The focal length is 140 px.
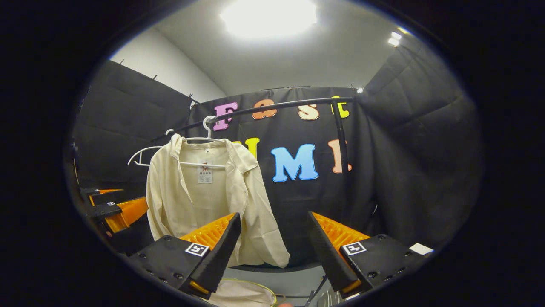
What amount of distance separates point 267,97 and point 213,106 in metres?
0.60

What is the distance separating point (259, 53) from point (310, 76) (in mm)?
1148

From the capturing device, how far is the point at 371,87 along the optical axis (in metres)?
0.75

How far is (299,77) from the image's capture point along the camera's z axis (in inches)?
91.91

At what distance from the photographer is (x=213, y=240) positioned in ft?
0.27

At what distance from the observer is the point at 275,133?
1.12 metres

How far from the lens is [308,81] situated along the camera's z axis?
2426mm

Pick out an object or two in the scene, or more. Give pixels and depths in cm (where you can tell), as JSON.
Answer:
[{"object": "black rail", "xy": [276, 106], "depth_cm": 38.5}, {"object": "cream long-sleeved shirt", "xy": [200, 200], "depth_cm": 41.0}, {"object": "empty white hanger", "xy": [142, 155]}]

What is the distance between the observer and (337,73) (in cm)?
205.1

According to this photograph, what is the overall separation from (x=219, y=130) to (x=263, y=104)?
513 millimetres

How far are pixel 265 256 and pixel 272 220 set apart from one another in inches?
8.63

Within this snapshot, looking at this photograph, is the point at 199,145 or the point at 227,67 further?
the point at 227,67

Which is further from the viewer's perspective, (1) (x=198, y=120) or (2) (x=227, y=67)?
(2) (x=227, y=67)

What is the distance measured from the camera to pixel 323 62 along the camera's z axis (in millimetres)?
1804

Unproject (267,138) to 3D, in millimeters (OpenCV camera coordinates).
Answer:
(-50, -169, 1123)

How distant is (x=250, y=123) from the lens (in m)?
1.19

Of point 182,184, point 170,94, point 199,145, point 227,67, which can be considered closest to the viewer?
point 182,184

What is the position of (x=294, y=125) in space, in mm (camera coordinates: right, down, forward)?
(174, -295, 1106)
